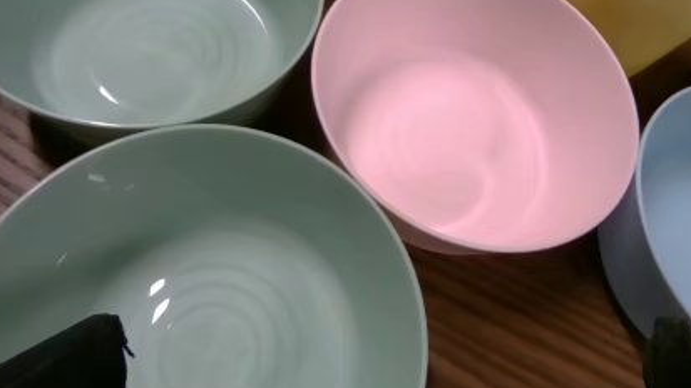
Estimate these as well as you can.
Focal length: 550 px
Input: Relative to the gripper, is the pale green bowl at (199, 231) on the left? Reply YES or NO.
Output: YES.
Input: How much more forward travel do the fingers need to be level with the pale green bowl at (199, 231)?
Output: ~8.7 centimeters.
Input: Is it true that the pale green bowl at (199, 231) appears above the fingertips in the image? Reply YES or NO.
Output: YES.
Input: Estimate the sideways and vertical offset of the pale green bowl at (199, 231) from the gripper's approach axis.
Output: Left 6.6 centimeters, down 3.7 centimeters.
